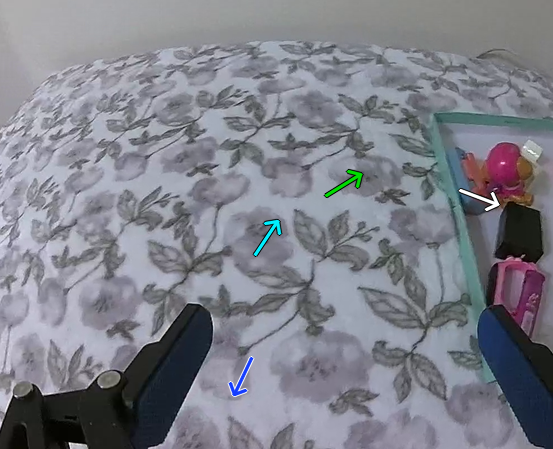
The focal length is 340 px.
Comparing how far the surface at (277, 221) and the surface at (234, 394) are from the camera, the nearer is the surface at (234, 394).
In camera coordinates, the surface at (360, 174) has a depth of 34.5cm.
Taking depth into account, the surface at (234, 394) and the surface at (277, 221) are 16.3cm apart.
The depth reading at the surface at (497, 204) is 28.8cm.
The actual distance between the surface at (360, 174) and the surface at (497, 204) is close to 14.6cm.
